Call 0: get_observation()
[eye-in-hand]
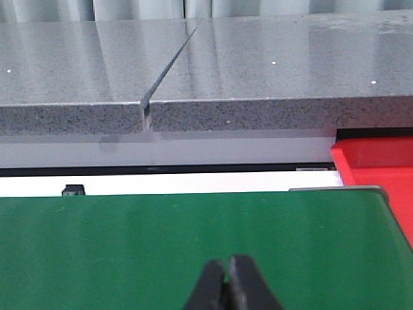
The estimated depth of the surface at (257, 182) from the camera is 0.541 m.
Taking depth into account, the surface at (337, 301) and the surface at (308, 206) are 0.103 m apart.
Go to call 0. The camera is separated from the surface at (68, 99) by 0.550 m.
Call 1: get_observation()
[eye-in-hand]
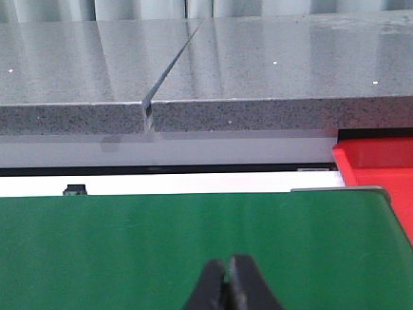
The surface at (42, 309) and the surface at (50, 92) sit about 0.361 m from each other.
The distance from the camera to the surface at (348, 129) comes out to 0.533 m.
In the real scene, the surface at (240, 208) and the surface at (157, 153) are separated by 0.232 m, point to point.
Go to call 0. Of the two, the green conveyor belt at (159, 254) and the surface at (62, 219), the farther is the surface at (62, 219).
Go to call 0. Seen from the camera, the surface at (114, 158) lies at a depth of 0.583 m.
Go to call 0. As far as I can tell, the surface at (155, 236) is 0.337 m from the camera.
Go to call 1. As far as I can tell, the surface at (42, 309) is 0.277 m from the camera.
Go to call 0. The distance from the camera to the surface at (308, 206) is 0.358 m.
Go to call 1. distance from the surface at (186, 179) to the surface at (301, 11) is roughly 0.703 m
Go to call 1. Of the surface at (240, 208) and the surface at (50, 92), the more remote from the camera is the surface at (50, 92).
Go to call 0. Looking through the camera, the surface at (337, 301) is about 0.265 m away.
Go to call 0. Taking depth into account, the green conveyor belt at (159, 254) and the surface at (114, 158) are 0.286 m apart.
